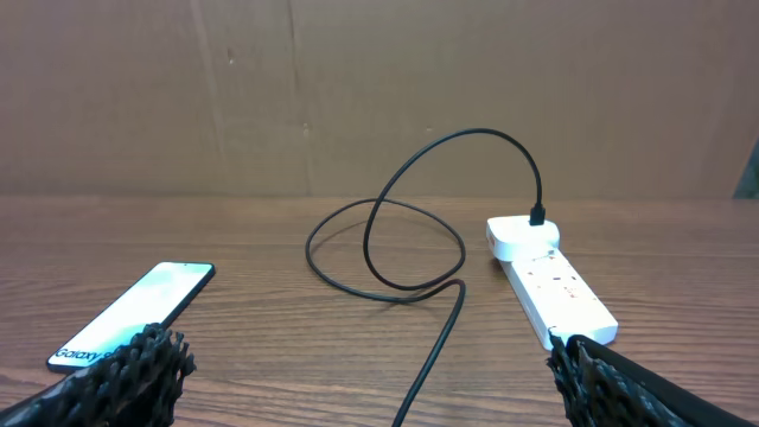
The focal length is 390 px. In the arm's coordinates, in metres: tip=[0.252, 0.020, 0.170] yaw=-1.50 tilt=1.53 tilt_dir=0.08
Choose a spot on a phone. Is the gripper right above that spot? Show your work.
Phone: at (157, 298)
Going straight down, the gripper lands: below the picture
Offset right in the picture ≈ -0.235 m
Offset up in the picture ≈ 0.242 m
Picture right, in the arm's axes = (cos(yaw), sin(yaw)) = (cos(-1.50), sin(-1.50)) = (0.071, -0.997)
Picture up, in the arm's axes = (-sin(yaw), cos(yaw)) = (0.997, 0.071)
Move = offset right × picture right + offset up × picture up = -0.235 × (0.071, -0.997) + 0.242 × (0.997, 0.071) = (0.225, 0.251) m
Goal = tip + move = (0.252, 0.020) + (0.225, 0.251) = (0.477, 0.271) m
Distance to move = √(0.225² + 0.251²) = 0.337 m
Lined up (within 0.02 m)? 0.337 ≥ 0.02, so no
